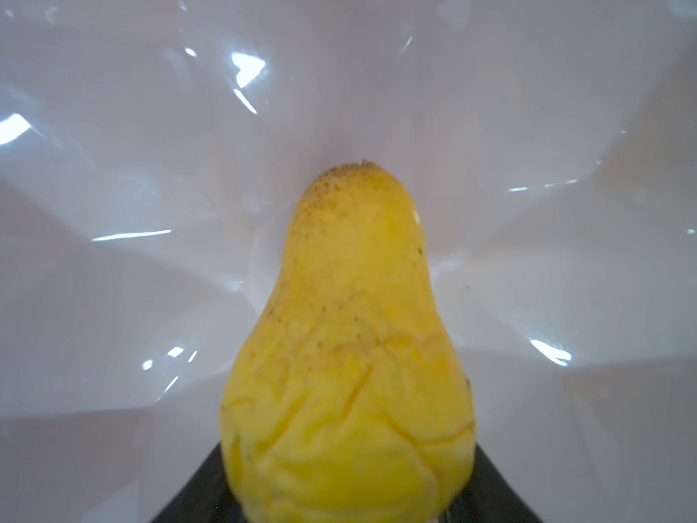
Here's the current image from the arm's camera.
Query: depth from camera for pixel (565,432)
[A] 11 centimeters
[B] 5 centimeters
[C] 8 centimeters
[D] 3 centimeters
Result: A
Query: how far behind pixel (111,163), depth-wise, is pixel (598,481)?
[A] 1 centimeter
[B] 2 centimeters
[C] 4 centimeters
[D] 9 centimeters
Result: B
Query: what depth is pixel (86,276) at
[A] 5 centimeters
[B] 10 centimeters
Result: B
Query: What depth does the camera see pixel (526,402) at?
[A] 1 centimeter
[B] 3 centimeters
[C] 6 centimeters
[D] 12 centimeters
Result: D
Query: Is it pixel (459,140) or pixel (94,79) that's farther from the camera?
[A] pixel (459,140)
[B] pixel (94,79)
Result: A
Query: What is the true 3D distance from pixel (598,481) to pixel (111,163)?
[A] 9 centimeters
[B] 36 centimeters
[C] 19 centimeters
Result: C
